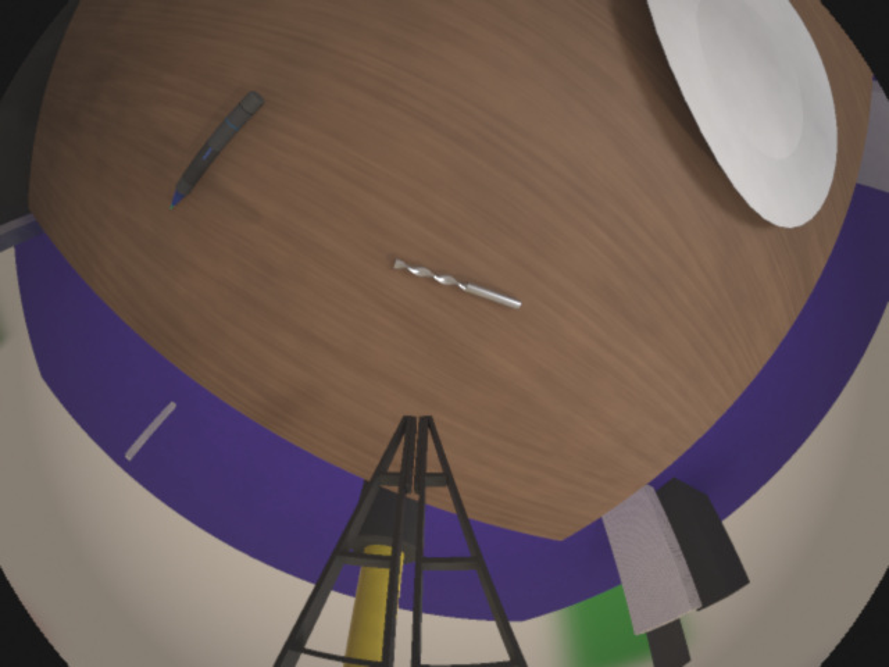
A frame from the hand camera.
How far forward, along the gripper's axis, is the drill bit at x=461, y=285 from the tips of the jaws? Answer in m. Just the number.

0.072

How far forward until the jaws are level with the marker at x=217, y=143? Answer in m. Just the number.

0.072

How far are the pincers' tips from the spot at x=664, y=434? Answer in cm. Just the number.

25.1

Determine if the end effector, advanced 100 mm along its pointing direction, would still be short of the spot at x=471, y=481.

No.

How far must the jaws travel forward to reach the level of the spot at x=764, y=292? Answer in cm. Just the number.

6.7

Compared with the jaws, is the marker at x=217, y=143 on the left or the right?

left

